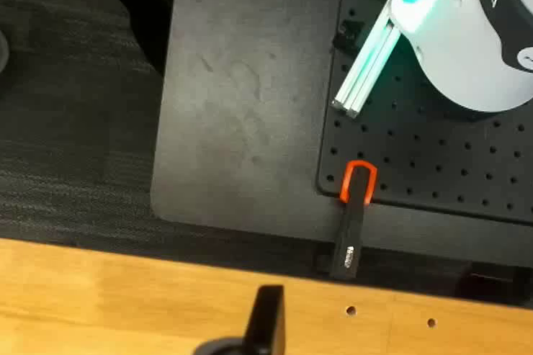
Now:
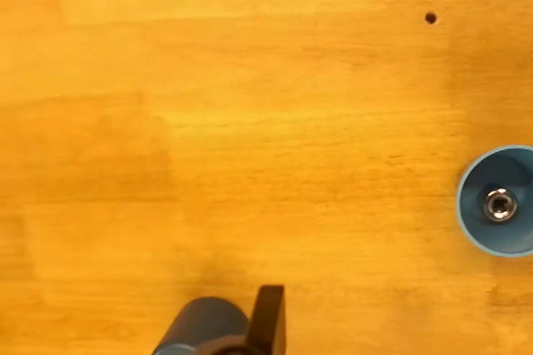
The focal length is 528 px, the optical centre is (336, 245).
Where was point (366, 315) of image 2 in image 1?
out of view
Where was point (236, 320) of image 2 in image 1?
out of view
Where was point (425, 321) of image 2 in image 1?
out of view
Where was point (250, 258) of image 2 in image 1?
out of view
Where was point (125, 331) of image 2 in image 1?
out of view
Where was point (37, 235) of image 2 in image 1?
out of view
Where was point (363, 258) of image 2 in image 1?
out of view
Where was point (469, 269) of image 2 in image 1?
out of view
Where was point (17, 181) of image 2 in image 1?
out of view
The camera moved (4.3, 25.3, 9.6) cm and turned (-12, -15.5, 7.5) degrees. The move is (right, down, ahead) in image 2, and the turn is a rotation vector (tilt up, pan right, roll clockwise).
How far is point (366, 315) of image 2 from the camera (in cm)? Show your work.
Same point in image 1: out of view, so can't triangulate
Estimated depth ≈ 48.2 cm
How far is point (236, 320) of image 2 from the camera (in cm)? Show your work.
Same point in image 1: out of view, so can't triangulate
Estimated depth ≈ 47.2 cm
